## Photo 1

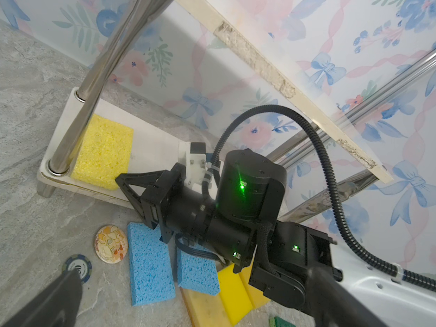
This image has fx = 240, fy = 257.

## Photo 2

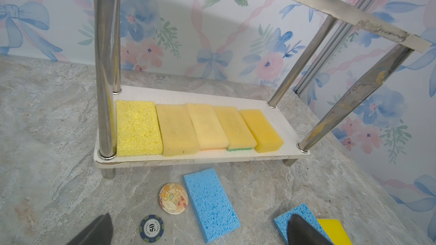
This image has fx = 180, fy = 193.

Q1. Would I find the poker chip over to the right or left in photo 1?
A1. left

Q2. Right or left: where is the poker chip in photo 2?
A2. left

